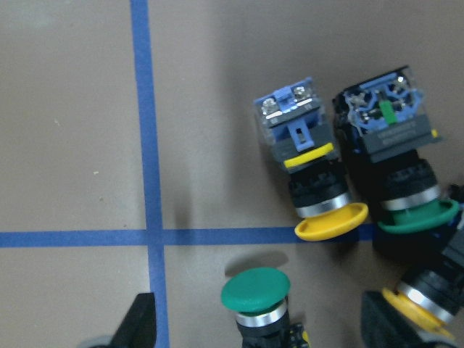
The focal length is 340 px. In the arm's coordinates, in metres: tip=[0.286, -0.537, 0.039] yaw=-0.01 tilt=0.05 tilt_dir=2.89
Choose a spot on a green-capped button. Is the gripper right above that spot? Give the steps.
Green-capped button: at (255, 289)
Spot straight below the gripper: (258, 279)
Offset right in the picture ≈ -0.002 m
Offset up in the picture ≈ -0.004 m
Picture right, in the arm's axes = (cos(yaw), sin(yaw)) = (cos(-0.01), sin(-0.01)) = (1.000, -0.010)
Picture up, in the arm's axes = (-sin(yaw), cos(yaw)) = (0.010, 1.000)
Move = offset right × picture right + offset up × picture up = -0.002 × (1.000, -0.010) + (-0.004) × (0.010, 1.000) = (-0.002, -0.004) m
Target = tip + move = (0.286, -0.537) + (-0.002, -0.004) = (0.284, -0.541) m
Length of the move = √((-0.002)² + (-0.004)²) = 0.004 m
Lined up (within 0.02 m)? 0.004 < 0.02, so yes
